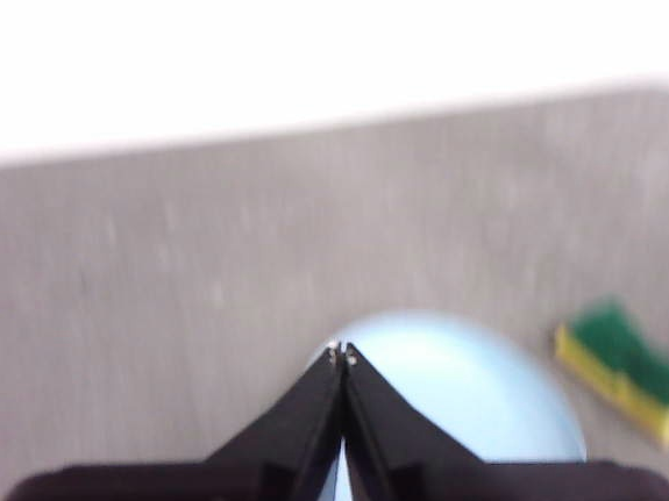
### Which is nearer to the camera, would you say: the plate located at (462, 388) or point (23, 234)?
The plate located at (462, 388).

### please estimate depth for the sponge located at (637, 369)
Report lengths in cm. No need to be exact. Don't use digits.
Forty centimetres.

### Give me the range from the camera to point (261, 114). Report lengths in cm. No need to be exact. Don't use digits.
Seventy-six centimetres.

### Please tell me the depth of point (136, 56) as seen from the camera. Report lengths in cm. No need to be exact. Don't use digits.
Sixty-six centimetres.

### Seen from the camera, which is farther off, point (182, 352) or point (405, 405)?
Point (182, 352).

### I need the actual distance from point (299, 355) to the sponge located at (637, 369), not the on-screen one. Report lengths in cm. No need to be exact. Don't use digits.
Twenty-six centimetres.

